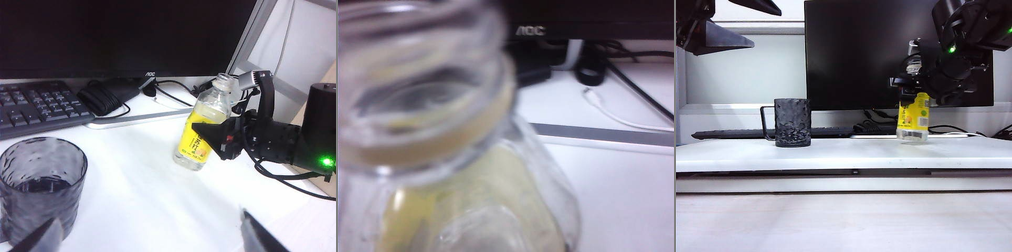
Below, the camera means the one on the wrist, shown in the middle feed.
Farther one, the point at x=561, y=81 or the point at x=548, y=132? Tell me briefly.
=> The point at x=561, y=81 is further.
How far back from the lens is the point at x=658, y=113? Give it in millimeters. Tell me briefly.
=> Depth: 254 mm.
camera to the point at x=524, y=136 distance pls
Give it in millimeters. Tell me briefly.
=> Approximately 246 mm.
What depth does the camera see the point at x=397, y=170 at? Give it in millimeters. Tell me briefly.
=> Roughly 230 mm.
